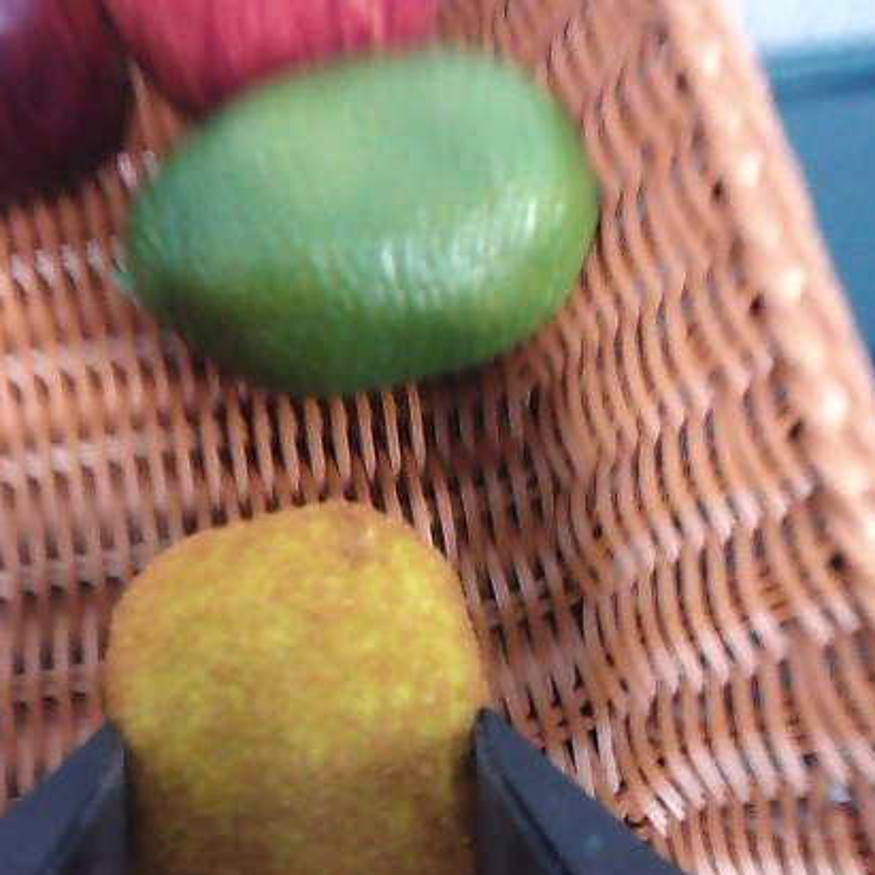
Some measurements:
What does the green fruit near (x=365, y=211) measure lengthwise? It's about 8.4 cm long.
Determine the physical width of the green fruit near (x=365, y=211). That'd be about 5.5 cm.
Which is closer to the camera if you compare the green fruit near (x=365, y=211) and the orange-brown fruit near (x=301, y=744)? The orange-brown fruit, it seems.
